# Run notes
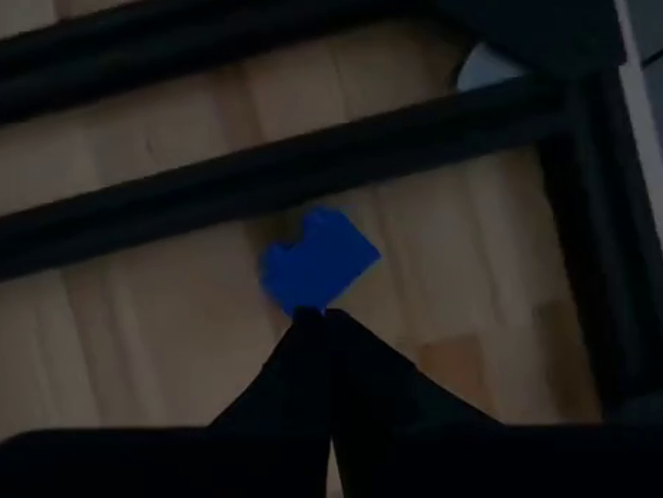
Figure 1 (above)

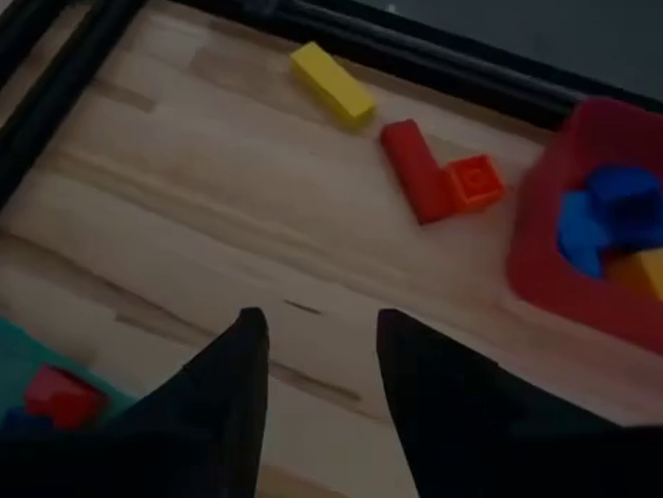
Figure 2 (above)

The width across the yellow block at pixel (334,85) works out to 3 centimeters.
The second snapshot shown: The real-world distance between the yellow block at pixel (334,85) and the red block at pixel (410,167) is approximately 8 centimeters.
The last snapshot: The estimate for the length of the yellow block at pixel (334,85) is 8 centimeters.
